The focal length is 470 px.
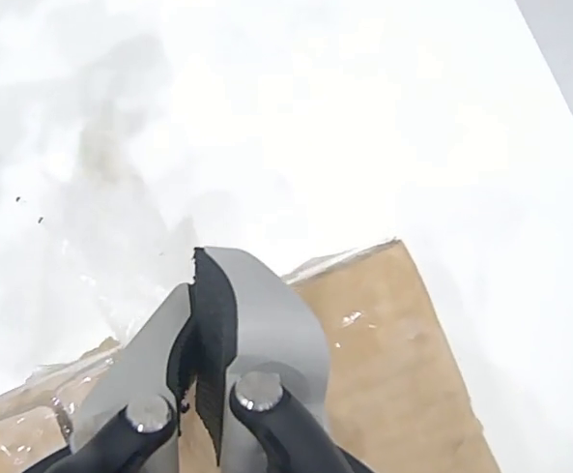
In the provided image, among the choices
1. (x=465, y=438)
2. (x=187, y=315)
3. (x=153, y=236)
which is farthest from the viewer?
(x=153, y=236)

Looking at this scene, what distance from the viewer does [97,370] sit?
139mm

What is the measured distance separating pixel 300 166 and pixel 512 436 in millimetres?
219

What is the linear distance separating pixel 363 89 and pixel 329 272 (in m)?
0.20

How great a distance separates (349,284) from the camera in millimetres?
142

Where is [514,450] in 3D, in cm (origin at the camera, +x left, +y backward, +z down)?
(-14.4, -29.9, 13.5)

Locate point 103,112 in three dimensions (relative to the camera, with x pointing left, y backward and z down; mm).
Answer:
(124, -302, -83)

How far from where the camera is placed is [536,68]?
0.31m

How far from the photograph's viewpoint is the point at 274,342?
9.4cm

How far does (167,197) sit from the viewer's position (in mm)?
301

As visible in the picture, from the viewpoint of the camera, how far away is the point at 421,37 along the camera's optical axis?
313 mm

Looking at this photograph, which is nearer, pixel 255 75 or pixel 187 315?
pixel 187 315

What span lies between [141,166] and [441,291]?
210mm

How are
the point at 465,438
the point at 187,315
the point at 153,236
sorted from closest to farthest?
the point at 187,315, the point at 465,438, the point at 153,236

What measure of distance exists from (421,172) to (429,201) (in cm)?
1.9

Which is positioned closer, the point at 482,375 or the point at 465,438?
the point at 465,438

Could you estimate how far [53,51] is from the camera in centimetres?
30.2

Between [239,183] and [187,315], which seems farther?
[239,183]

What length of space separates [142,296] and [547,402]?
0.883 ft

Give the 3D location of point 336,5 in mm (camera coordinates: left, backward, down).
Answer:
(-30, -312, -147)

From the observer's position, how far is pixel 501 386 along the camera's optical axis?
30.2cm

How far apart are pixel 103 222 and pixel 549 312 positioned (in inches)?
11.51

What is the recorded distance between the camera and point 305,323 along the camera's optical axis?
3.82 inches
